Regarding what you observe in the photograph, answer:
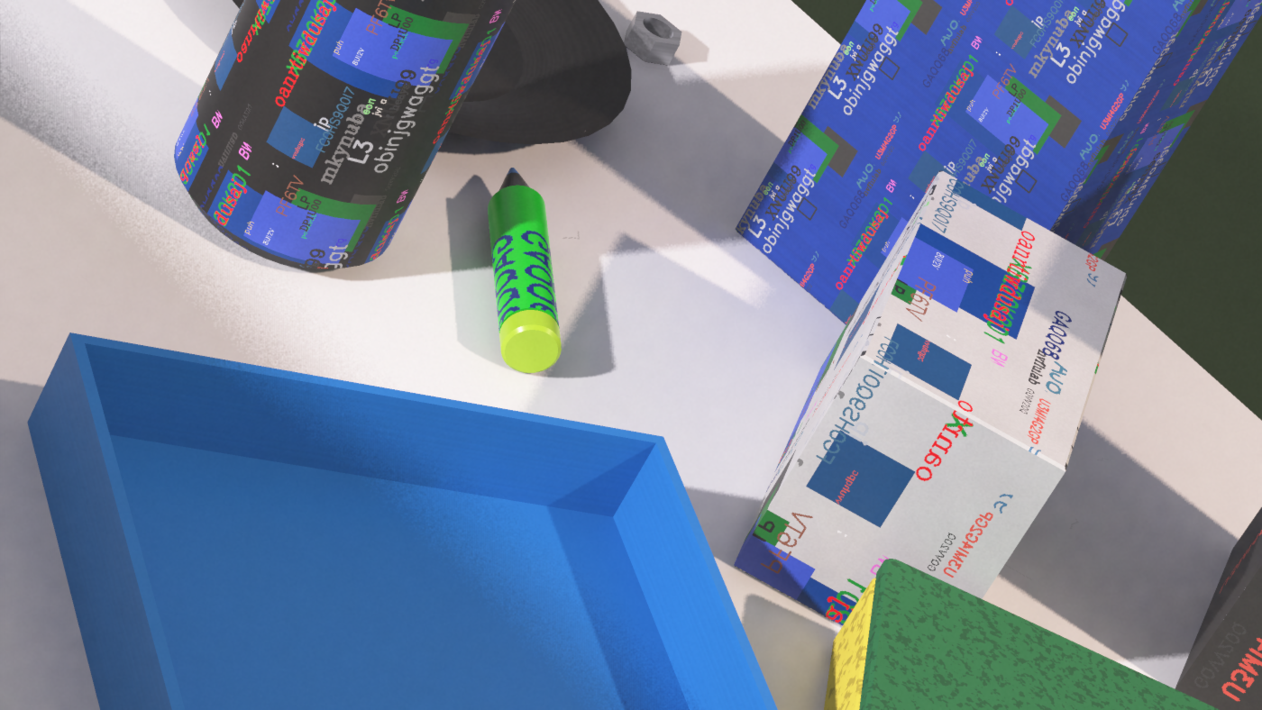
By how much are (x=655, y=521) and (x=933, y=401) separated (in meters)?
0.079

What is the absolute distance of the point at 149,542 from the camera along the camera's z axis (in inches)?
39.69

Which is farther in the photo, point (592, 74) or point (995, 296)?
point (592, 74)

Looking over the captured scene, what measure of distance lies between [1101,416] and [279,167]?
0.968 feet

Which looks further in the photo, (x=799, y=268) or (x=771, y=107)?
(x=771, y=107)

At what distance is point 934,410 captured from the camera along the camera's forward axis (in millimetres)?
1079

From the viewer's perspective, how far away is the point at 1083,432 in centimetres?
125.6

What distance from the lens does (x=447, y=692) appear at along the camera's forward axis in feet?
3.328

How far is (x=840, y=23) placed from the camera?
309.7 centimetres

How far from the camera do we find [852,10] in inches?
122.97

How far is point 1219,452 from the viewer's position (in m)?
1.283

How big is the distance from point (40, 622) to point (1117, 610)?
352 millimetres

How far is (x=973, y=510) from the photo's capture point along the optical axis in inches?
42.90

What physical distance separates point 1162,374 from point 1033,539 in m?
0.131

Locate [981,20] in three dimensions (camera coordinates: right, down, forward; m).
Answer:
(0.101, -0.097, 1.190)

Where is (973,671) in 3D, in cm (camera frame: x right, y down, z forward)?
(8.9, 8.2, 106.8)

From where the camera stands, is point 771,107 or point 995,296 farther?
point 771,107

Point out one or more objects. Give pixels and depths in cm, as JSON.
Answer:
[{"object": "nut", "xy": [653, 38], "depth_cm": 131.1}, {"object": "marker", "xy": [523, 277], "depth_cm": 115.3}]
